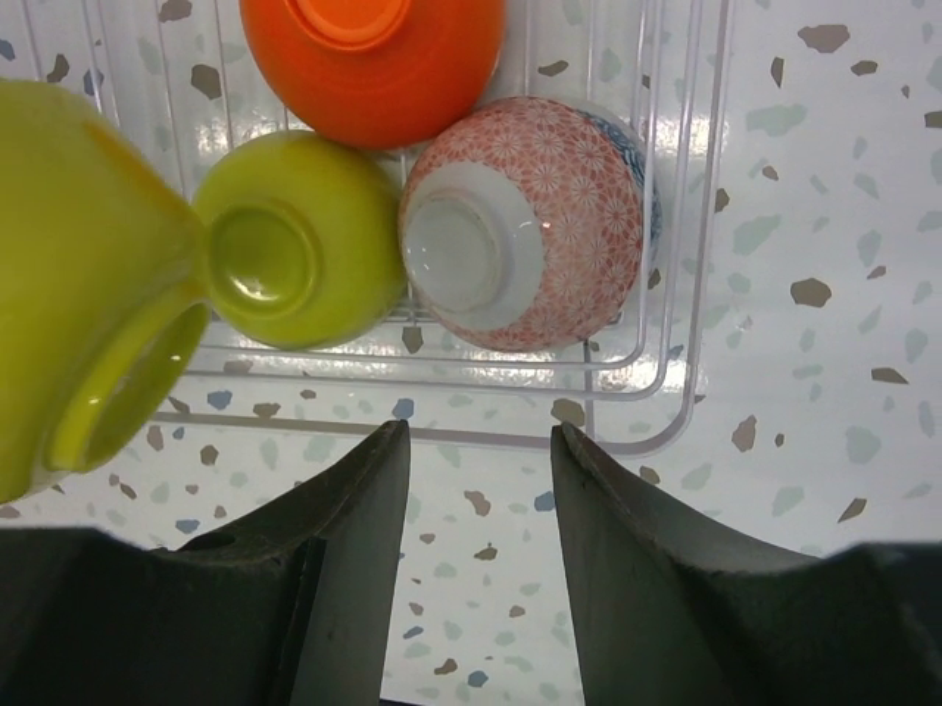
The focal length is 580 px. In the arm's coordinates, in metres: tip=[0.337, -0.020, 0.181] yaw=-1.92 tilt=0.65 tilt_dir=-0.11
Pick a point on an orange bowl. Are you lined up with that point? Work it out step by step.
Orange bowl: pixel (377, 74)
Spot straight below the gripper: (522, 345)
Error right in the image ≈ -0.056 m
Error up in the image ≈ 0.107 m
Image right, in the arm's axes = (cos(yaw), sin(yaw)) = (cos(-1.92), sin(-1.92)) = (-0.342, -0.940)
Image up, in the arm's axes = (-sin(yaw), cos(yaw)) = (0.940, -0.342)
Move = error right × image right + error up × image up = -0.056 × (-0.342, -0.940) + 0.107 × (0.940, -0.342) = (0.120, 0.016) m
New position = tip + move = (0.337, -0.020) + (0.120, 0.016) = (0.457, -0.004) m
Distance to move = √(0.120² + 0.016²) = 0.121 m
Lined up (within 0.02 m)? 0.121 ≥ 0.02, so no
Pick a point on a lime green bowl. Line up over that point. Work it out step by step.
Lime green bowl: pixel (302, 264)
Spot straight below the gripper: (522, 345)
Error right in the image ≈ -0.095 m
Error up in the image ≈ 0.035 m
Image right, in the arm's axes = (cos(yaw), sin(yaw)) = (cos(-1.92), sin(-1.92)) = (-0.342, -0.940)
Image up, in the arm's axes = (-sin(yaw), cos(yaw)) = (0.940, -0.342)
Move = error right × image right + error up × image up = -0.095 × (-0.342, -0.940) + 0.035 × (0.940, -0.342) = (0.065, 0.077) m
New position = tip + move = (0.337, -0.020) + (0.065, 0.077) = (0.402, 0.057) m
Distance to move = √(0.065² + 0.077²) = 0.101 m
Lined up before moving (within 0.02 m)? 0.101 ≥ 0.02, so no
